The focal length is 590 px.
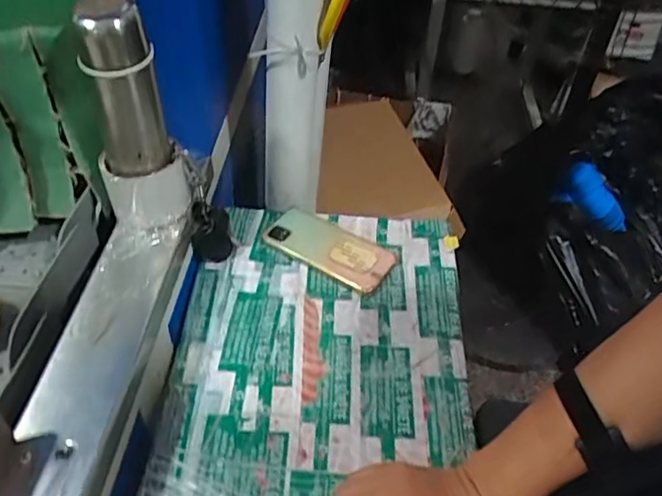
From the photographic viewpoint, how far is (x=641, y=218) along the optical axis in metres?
1.430

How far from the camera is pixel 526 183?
160.9 centimetres

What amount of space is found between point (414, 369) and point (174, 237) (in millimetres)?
301

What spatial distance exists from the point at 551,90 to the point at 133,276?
1915mm

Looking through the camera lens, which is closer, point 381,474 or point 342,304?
point 381,474

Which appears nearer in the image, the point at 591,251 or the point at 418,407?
the point at 418,407

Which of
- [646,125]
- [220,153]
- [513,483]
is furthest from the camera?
[646,125]

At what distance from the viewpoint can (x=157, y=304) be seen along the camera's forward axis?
0.620 metres

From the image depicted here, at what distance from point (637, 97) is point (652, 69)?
4.90 inches

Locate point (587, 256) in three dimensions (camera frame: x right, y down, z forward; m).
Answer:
(0.580, 0.019, 1.344)

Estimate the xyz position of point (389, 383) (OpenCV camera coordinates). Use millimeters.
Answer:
(63, 144, 633)

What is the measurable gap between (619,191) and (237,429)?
4.068 ft

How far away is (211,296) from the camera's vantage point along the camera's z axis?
0.698 meters

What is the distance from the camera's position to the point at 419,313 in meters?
0.697

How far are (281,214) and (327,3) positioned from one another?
0.879ft

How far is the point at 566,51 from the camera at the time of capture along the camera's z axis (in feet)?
6.863

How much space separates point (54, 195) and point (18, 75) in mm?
167

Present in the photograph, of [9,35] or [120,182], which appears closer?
[9,35]

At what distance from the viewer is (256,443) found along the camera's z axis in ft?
1.907

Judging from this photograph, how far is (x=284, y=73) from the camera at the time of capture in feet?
2.319

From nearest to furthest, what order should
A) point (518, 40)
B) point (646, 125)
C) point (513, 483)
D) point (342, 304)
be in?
1. point (513, 483)
2. point (342, 304)
3. point (646, 125)
4. point (518, 40)

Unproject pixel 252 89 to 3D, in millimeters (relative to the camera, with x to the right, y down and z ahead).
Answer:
(-123, -248, 931)

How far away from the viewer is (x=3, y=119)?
2.028 ft
